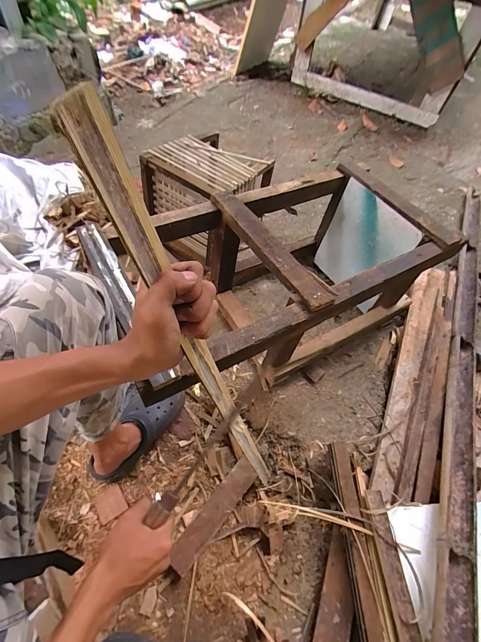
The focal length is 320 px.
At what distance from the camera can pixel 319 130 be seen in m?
1.953

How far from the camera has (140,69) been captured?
2141 millimetres

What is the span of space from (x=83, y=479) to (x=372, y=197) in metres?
1.072

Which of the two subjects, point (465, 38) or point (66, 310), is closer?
point (66, 310)

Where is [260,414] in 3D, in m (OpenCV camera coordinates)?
(0.054, 0.257, 0.876)

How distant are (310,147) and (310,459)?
1.678 metres

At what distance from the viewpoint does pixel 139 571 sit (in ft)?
1.220

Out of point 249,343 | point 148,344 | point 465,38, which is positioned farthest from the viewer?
point 465,38

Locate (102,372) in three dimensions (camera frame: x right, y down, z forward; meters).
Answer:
(-0.131, 0.049, 0.297)

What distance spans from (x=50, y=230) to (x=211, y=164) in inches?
24.60

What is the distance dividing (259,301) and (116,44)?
7.244 feet

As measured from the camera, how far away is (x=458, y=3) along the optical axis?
165.4 cm

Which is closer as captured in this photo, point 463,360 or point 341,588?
point 341,588

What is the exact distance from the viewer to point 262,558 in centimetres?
69.1

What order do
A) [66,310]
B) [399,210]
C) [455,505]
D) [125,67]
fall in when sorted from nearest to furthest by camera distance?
[66,310] < [455,505] < [399,210] < [125,67]

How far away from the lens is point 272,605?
64.1 centimetres

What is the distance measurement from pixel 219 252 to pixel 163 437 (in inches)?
20.98

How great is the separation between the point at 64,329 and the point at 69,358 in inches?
4.78

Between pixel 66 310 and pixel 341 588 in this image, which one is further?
pixel 341 588

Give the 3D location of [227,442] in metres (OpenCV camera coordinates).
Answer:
(-0.036, 0.320, 0.837)

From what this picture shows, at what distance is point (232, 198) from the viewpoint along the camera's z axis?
830mm

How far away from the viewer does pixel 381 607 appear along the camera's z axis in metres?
0.594

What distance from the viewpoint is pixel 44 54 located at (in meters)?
1.315
